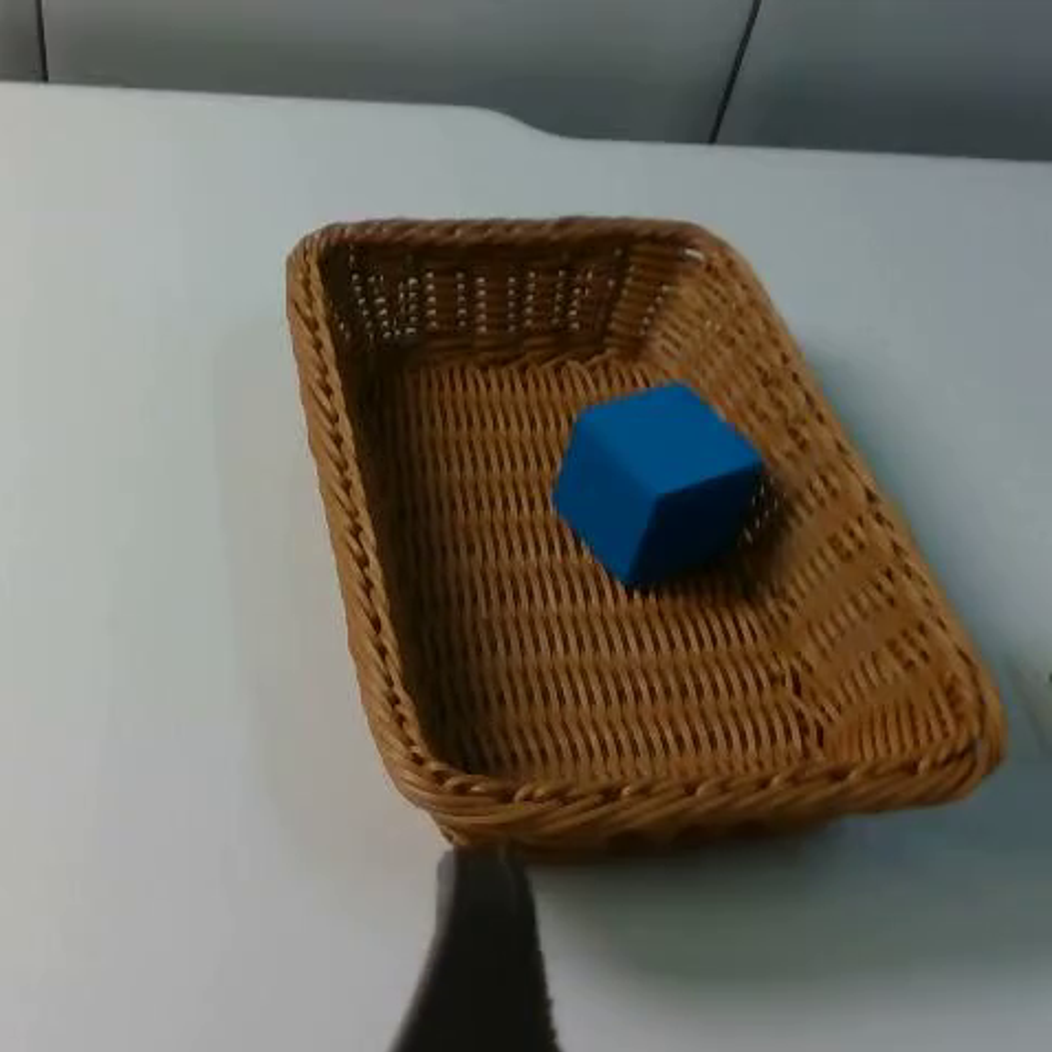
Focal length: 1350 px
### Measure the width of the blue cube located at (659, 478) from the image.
approx. 6.8 centimetres

